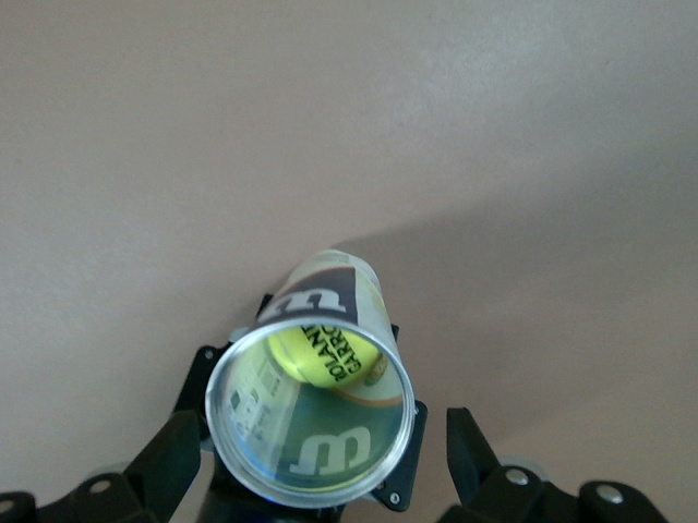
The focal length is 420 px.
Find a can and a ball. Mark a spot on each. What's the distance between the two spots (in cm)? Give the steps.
Can: at (311, 436), depth ~ 18.3 cm
Ball: at (324, 355), depth ~ 20.2 cm
Difference in the image plane ~ 3.1 cm
Depth difference = 20.2 - 18.3 = 1.9 cm
Distance = sqrt(difference in the image plane**2 + depth difference**2) = sqrt(3.1**2 + 1.9**2) = 3.6 cm
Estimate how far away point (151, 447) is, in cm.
12.1
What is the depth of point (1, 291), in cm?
33.9
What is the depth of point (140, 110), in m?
0.32
